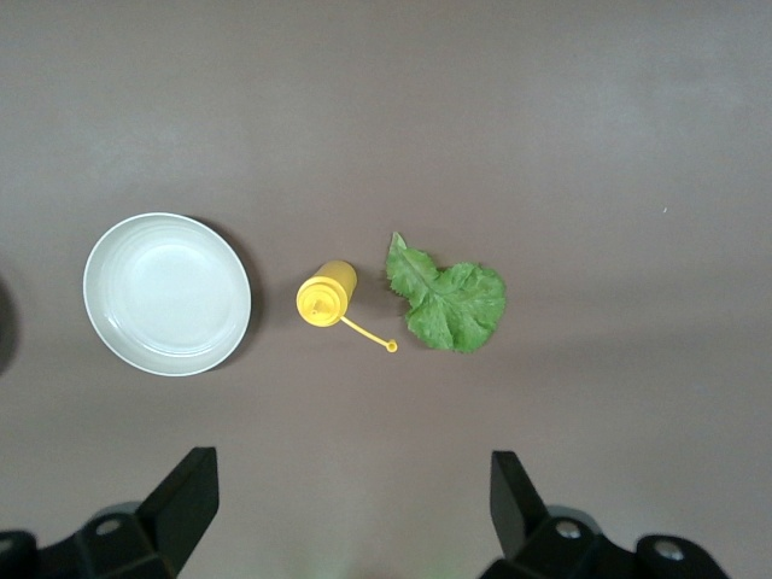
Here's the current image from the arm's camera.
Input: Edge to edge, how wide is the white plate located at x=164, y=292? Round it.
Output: 20 cm.
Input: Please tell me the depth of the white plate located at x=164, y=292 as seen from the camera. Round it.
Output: 57 cm.
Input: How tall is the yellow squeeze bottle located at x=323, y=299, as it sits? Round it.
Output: 15 cm.
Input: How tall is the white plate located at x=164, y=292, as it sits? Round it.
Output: 2 cm.
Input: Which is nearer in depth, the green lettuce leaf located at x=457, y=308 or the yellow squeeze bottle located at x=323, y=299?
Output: The yellow squeeze bottle.
